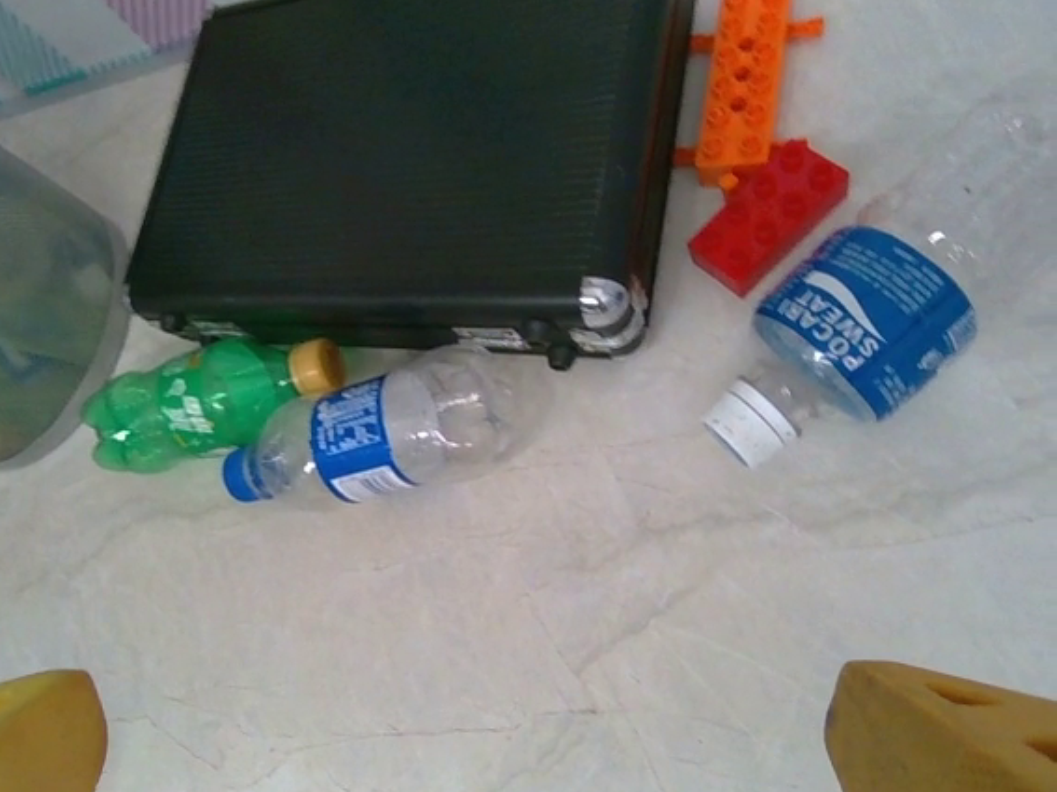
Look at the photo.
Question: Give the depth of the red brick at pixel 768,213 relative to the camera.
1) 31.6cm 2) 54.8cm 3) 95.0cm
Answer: 1

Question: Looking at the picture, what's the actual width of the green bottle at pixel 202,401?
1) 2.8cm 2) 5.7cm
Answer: 2

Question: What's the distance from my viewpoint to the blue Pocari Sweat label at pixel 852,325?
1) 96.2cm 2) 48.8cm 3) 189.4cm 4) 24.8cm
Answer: 4

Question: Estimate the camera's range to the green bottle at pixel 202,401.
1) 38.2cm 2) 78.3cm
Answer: 1

